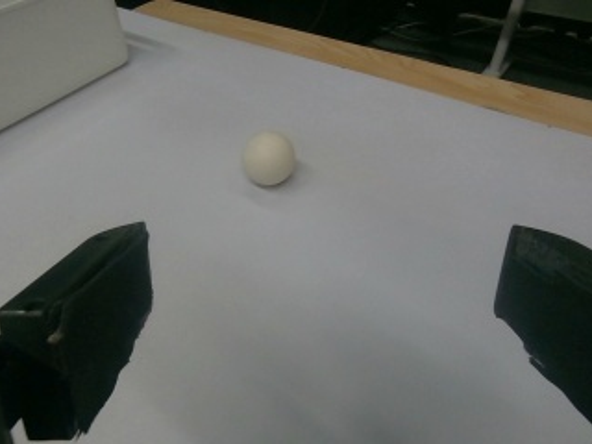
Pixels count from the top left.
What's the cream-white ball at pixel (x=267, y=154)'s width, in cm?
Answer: I'd say 3.8 cm.
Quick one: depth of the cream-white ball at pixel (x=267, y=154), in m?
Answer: The camera is 0.286 m from the cream-white ball at pixel (x=267, y=154).
